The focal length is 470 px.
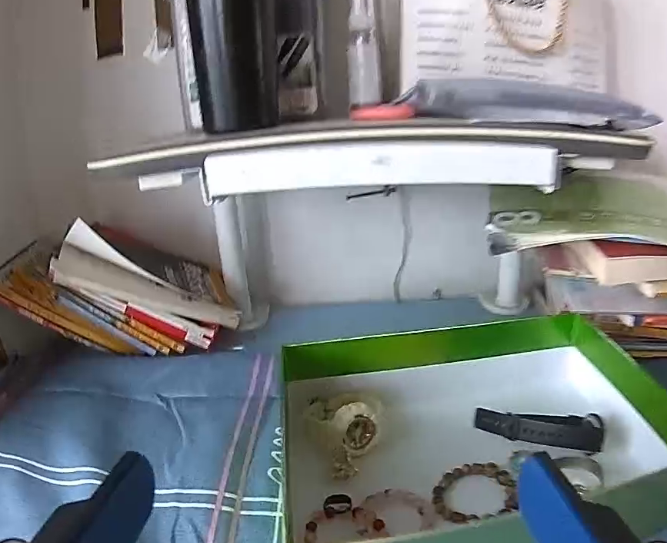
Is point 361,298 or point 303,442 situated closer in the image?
point 303,442

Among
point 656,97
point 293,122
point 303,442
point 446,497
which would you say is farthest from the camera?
point 656,97

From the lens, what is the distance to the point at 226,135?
352 mm

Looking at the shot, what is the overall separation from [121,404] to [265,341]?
189mm

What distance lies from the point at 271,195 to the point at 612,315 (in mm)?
434

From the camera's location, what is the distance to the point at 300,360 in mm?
386

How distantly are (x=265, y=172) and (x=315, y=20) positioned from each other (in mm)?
195

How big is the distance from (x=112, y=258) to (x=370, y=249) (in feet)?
1.099

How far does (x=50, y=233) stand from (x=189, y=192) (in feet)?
0.790

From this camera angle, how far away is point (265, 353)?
0.495m

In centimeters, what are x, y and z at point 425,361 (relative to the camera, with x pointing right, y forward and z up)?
(7.9, 39.9, -7.7)

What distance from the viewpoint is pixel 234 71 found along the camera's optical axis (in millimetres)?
346

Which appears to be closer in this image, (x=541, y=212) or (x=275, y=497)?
(x=275, y=497)

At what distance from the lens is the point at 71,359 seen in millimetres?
516

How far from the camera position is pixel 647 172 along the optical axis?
59.2cm

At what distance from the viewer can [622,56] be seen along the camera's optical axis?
536mm

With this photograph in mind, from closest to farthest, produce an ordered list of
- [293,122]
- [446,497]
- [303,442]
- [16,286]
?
[446,497], [303,442], [293,122], [16,286]

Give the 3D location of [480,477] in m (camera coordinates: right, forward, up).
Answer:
(0.110, 0.314, -0.150)

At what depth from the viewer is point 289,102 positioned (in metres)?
0.429

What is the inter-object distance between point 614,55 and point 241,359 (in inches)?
25.23

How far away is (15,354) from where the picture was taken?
1.637 feet

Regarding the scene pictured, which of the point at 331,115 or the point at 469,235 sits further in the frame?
the point at 469,235

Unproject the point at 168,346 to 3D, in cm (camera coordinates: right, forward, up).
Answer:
(-18.7, 50.9, -8.2)
